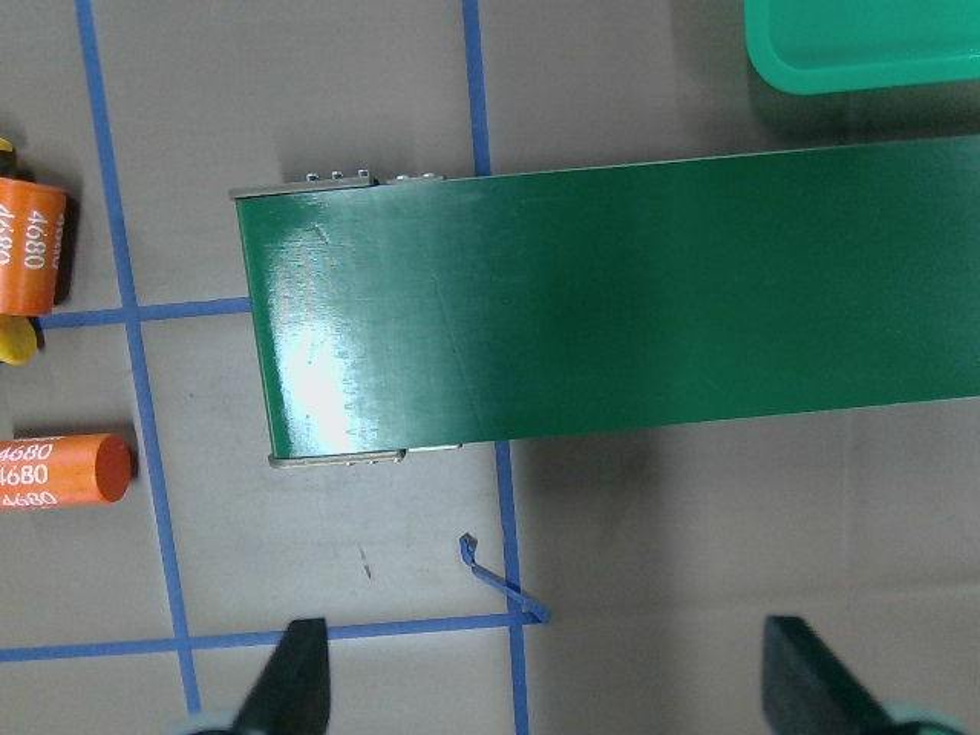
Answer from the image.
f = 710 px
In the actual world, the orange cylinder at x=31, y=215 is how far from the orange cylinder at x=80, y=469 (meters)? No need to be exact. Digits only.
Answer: 0.16
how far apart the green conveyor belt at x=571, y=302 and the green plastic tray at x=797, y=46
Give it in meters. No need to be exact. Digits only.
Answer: 0.23
